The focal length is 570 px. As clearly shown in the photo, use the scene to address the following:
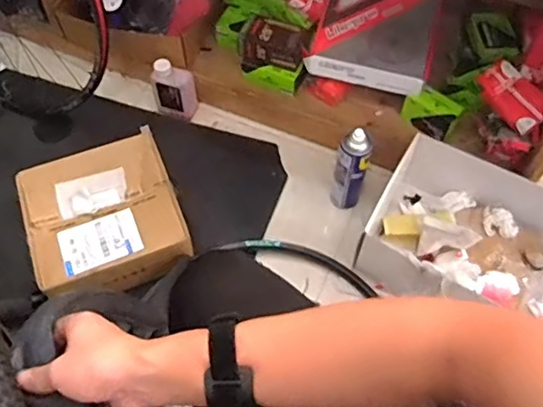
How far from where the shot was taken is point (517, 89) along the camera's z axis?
107.3 centimetres

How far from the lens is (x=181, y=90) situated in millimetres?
1323

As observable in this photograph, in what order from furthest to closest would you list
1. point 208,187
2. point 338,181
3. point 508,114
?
point 208,187
point 338,181
point 508,114

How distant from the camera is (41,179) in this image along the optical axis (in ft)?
3.793

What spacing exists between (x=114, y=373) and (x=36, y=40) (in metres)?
1.104

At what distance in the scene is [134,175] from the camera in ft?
3.776

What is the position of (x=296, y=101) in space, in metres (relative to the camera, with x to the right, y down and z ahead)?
(0.057, -0.232, 1.270)

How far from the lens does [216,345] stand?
1.397 ft

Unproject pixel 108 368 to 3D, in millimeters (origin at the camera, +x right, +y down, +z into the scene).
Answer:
(-121, 122, 432)

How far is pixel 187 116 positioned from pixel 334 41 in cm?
40.7

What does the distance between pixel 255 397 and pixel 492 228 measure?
35.99 inches

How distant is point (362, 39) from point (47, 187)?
2.366 ft

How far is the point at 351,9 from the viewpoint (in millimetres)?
1218

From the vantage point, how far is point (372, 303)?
40.6 cm

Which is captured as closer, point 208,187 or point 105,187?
point 105,187

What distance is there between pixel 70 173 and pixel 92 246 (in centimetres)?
18.5

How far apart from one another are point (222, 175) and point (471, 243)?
571 millimetres

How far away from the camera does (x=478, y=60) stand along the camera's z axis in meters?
1.176

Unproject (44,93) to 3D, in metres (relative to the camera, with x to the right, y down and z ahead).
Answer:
(-0.560, -0.273, 1.403)

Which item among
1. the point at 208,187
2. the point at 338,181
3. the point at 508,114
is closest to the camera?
the point at 508,114

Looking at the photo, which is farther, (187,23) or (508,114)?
(187,23)

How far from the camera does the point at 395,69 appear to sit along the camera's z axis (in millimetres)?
1192
